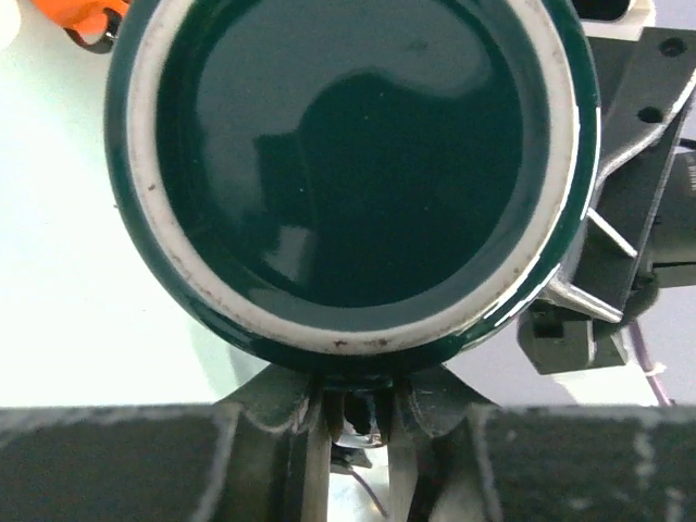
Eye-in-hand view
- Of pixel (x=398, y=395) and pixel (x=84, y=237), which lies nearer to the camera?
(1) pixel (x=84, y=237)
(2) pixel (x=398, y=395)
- 2
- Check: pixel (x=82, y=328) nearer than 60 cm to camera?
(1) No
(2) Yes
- 2
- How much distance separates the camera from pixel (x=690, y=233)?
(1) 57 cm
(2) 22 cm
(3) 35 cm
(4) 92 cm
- 2
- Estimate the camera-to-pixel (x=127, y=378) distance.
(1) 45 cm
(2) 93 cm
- 1
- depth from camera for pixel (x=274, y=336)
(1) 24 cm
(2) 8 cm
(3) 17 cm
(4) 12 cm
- 2
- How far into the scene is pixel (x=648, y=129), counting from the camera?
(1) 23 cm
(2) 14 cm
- 2
